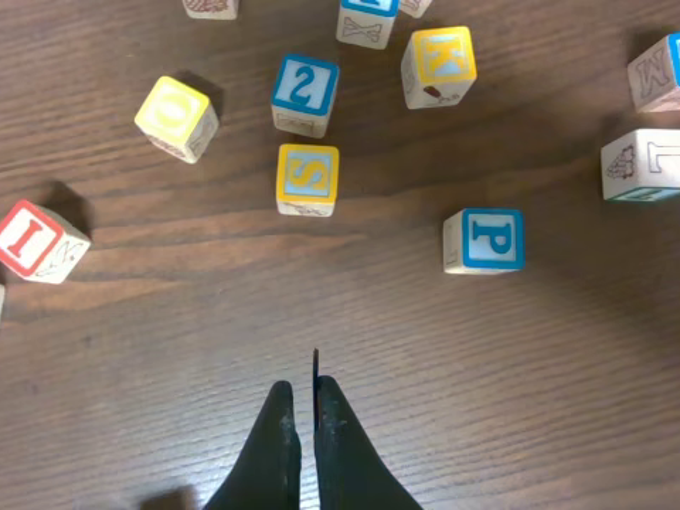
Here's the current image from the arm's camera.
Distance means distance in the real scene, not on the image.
### How far does pixel (656, 46) sit from pixel (166, 190)? Tell me briefly.
About 27.8cm.

### Depth reading at pixel (480, 421)? Answer in a sentence.
It's 25.0cm away.

### How far does the camera sit from pixel (166, 190)? Answer in a sentence.
It's roughly 25.1cm from the lens.

### Report the depth value at pixel (34, 208). Answer in a sentence.
It's 21.2cm away.

### Please compute the straight-line distance between pixel (597, 439) and pixel (516, 37). Tell me briefly.
23.0cm

### What is the direct line distance between pixel (166, 63) and pixel (480, 421)? Tell me briefly.
Just about 26.8cm.

